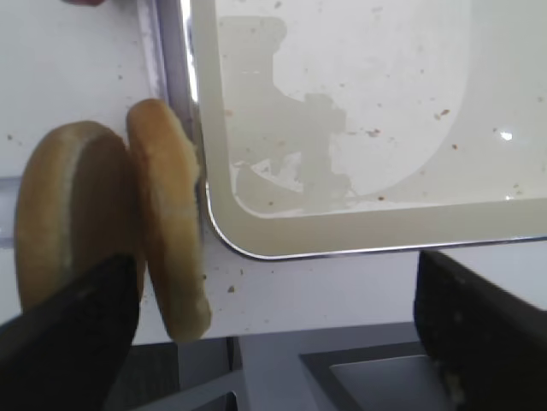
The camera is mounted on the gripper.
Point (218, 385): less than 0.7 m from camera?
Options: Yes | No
Yes
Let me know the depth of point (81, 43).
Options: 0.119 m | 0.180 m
0.180 m
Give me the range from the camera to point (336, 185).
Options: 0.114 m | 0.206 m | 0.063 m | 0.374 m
0.206 m
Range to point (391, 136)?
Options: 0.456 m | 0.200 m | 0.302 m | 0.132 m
0.200 m
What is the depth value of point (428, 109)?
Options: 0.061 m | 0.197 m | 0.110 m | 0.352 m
0.197 m
